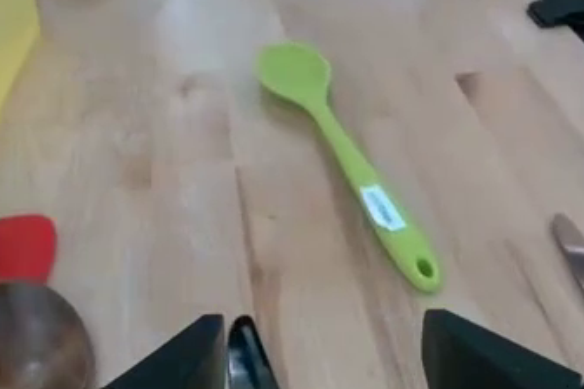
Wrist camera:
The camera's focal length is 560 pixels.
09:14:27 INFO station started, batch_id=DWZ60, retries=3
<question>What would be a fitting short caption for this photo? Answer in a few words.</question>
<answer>Green spoon on a wooden surface</answer>
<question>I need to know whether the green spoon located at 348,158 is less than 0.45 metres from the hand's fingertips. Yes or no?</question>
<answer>yes</answer>
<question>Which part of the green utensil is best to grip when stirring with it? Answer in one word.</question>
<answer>Handle</answer>
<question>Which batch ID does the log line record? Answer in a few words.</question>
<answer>DWZ60</answer>
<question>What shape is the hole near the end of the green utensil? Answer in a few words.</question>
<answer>Round or oval</answer>
